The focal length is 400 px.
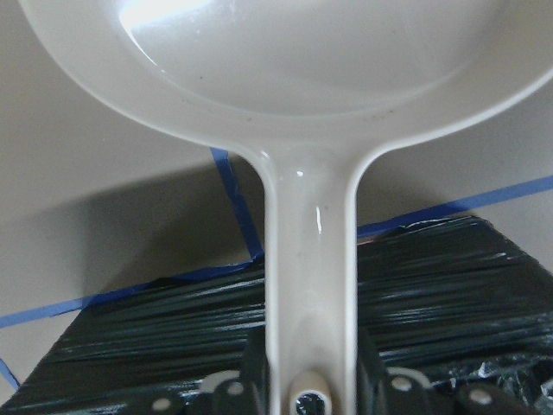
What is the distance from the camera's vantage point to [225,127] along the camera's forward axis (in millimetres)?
172

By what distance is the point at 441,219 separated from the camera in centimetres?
26.5

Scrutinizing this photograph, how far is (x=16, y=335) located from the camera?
308 millimetres

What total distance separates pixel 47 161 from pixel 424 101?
0.22m

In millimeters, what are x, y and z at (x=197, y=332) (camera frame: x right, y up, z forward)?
(-45, -70, 227)

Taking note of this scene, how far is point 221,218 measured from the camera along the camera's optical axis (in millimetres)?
267

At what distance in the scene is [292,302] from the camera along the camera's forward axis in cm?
13.3

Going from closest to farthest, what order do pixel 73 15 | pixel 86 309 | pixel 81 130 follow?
pixel 73 15, pixel 81 130, pixel 86 309

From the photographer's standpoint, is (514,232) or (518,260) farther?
(514,232)

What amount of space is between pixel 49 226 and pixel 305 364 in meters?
0.21

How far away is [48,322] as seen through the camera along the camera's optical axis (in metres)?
0.30

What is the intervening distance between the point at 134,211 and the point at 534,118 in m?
0.26

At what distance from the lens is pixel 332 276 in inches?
5.22

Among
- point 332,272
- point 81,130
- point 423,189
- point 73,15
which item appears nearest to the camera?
point 332,272

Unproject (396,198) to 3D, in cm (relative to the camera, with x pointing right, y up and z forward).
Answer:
(7.8, 0.7, 26.3)

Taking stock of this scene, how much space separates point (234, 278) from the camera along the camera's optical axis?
10.54 inches

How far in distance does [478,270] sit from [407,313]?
1.91 inches

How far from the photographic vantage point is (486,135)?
24.5 cm

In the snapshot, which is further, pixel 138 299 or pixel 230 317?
pixel 138 299

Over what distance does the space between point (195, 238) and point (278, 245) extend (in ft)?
0.49

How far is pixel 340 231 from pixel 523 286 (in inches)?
4.75

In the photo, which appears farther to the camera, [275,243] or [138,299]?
[138,299]

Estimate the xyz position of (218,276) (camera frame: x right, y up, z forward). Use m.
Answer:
(-0.042, -0.047, 0.283)
